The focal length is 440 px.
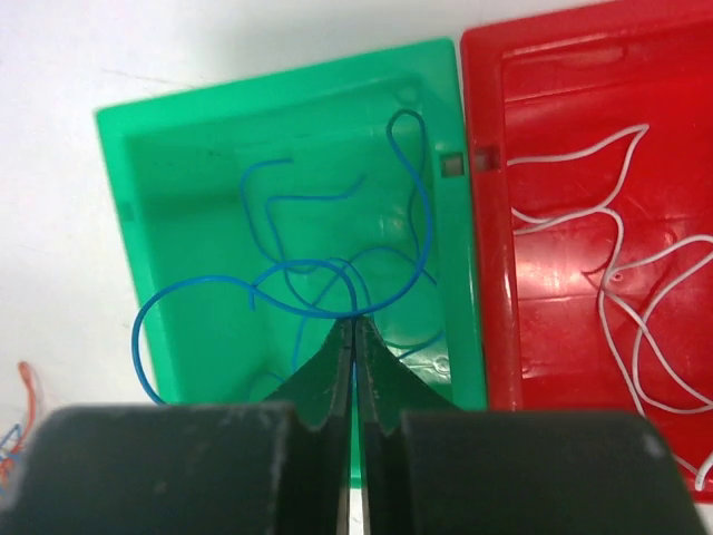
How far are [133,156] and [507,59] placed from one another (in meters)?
0.122

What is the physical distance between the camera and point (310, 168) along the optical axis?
21.0cm

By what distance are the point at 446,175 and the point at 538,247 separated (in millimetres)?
89

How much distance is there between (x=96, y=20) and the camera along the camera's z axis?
0.727ft

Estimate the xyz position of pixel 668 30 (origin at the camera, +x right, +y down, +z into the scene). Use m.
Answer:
(0.081, -0.063, 0.112)

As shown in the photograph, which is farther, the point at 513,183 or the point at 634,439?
the point at 513,183

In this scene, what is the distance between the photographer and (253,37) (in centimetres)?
20.6

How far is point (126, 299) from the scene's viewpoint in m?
0.253

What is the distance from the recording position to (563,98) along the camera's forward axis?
17.7 cm

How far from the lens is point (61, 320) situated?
10.52 inches

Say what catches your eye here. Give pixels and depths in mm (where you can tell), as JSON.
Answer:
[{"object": "green bin", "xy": [178, 212], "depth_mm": 167}, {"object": "blue cable", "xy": [212, 280]}]

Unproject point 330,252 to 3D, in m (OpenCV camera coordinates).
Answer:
(-0.014, -0.011, 0.218)

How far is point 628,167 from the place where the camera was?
6.97 inches

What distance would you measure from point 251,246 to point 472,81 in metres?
0.141

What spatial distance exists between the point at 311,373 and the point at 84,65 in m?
0.232

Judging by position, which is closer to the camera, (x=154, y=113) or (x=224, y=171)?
(x=154, y=113)

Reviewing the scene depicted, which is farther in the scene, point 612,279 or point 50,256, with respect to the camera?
point 50,256

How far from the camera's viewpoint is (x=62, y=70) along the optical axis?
0.232 meters
